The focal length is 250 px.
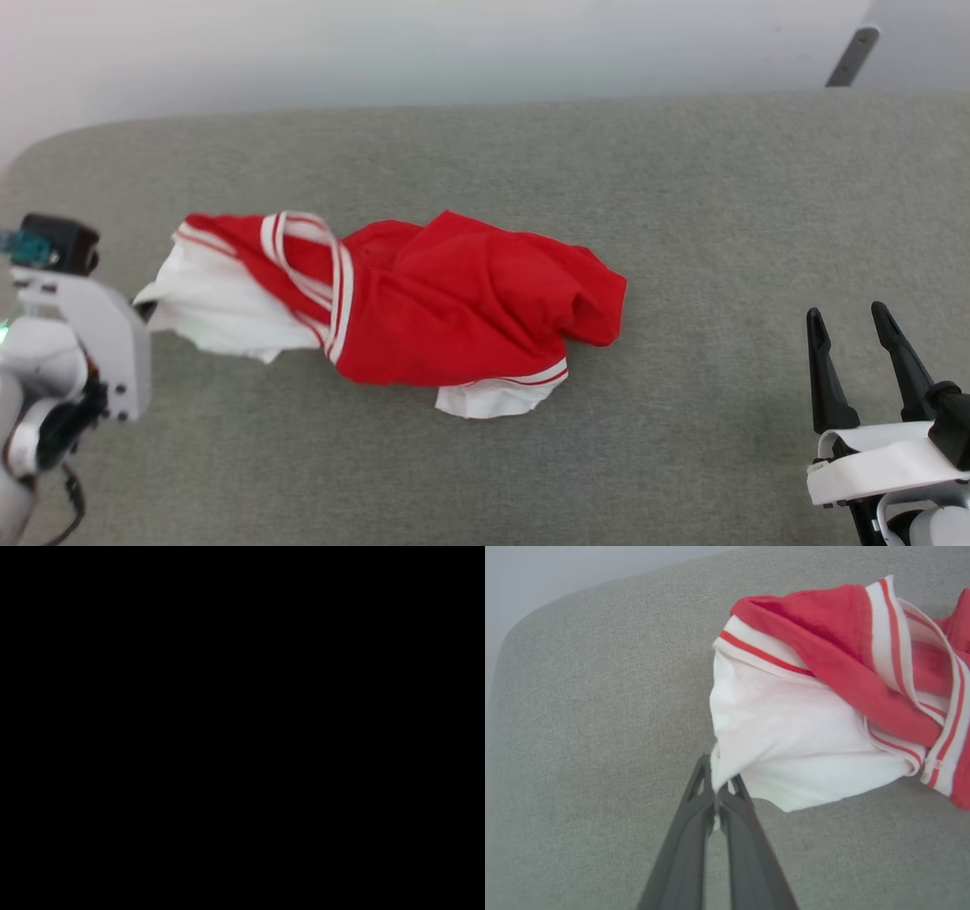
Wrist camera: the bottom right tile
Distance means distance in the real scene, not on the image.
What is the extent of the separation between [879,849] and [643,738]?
207 millimetres

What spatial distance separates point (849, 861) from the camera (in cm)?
18.1

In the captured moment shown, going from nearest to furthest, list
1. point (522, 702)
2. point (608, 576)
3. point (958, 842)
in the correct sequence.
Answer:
point (958, 842) → point (522, 702) → point (608, 576)

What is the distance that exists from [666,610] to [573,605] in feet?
0.438

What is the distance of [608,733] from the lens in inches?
9.04

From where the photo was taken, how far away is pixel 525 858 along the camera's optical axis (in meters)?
0.212

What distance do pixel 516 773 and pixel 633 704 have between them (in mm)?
140

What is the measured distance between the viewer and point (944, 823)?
0.180m

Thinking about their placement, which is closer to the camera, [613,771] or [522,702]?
[613,771]

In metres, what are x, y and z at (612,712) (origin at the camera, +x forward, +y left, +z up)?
(0.236, 0.112, 0.016)

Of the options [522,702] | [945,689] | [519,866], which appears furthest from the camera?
[522,702]

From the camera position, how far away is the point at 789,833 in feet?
0.618

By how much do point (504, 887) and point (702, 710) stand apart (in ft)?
0.789

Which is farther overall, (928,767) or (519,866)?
(519,866)

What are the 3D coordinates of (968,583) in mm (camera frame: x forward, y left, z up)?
(233, -240, 143)

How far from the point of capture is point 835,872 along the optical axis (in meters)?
0.181

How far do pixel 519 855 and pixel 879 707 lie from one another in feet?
1.010

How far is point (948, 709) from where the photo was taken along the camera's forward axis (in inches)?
5.43

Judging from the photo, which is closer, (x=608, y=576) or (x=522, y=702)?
(x=522, y=702)

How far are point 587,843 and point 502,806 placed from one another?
0.357 feet

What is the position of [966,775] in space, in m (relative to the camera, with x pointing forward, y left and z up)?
(0.143, -0.139, -0.028)

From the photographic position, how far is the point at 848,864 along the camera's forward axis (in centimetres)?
18.1

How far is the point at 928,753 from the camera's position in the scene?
0.481 ft
